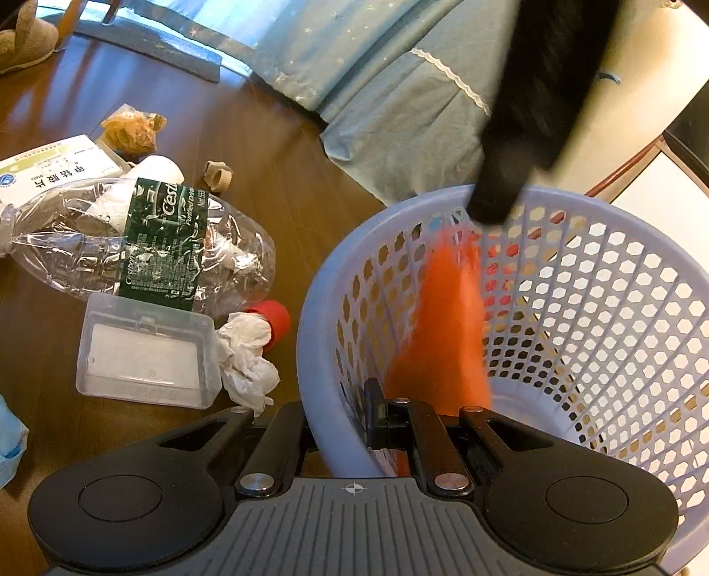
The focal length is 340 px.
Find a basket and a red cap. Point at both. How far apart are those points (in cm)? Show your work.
Basket: pixel (624, 348), depth ≈ 18.6 cm
Red cap: pixel (271, 310), depth ≈ 25.3 cm
Difference in the image plane ≈ 26.6 cm
Depth difference = 25.3 - 18.6 = 6.7 cm
Straight-line distance = √(difference in the image plane² + depth difference²) = √(26.6² + 6.7²) = 27.4 cm
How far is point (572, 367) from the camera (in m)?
0.226
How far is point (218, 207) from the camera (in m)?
0.216
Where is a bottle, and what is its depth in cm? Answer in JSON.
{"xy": [65, 236], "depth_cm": 14.4}
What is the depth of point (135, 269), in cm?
17.6
